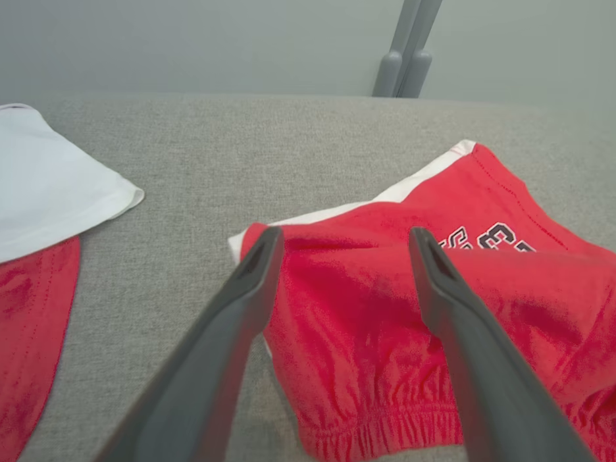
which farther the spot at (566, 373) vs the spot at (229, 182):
the spot at (229, 182)
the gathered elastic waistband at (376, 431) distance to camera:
13.9 centimetres
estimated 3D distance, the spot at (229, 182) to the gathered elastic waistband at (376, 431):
16.4 centimetres
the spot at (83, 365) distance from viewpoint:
15.2 centimetres
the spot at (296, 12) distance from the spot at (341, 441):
54.9 centimetres
